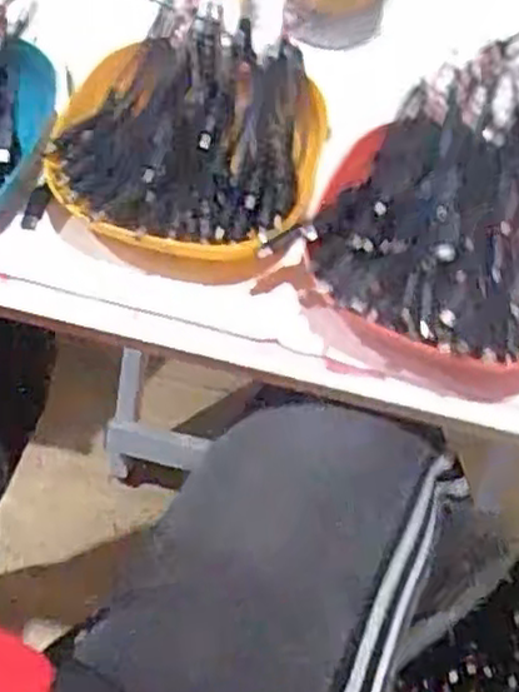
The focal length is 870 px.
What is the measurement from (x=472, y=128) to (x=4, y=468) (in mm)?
359

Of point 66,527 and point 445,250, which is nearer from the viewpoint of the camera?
point 445,250

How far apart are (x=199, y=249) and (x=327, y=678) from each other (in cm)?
20.8

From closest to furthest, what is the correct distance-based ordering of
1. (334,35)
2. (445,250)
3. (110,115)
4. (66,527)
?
1. (445,250)
2. (110,115)
3. (334,35)
4. (66,527)

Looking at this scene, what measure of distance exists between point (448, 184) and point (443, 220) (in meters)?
0.021

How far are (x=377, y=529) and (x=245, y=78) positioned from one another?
24.9 centimetres

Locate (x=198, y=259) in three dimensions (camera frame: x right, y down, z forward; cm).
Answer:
(-3.0, -4.3, 43.1)

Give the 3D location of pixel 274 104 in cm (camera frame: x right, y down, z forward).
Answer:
(0.8, -13.1, 46.5)

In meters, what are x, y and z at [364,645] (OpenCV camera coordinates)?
(0.048, 0.136, 0.410)

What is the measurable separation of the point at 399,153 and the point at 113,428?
0.501 m

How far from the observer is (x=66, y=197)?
1.417 feet

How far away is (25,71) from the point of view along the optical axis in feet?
1.478

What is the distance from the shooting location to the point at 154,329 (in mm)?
433

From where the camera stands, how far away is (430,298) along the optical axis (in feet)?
1.319

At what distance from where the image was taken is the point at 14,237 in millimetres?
454

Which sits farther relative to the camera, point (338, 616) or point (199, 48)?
point (199, 48)

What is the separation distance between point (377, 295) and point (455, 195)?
0.068 metres

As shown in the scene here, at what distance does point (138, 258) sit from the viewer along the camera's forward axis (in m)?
0.436

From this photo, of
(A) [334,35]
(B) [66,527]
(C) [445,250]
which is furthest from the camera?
(B) [66,527]

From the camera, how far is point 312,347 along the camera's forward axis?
1.391ft

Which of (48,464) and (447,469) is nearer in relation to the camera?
(447,469)

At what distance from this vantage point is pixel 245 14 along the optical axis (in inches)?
18.90

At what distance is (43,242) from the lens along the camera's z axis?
45.4 cm
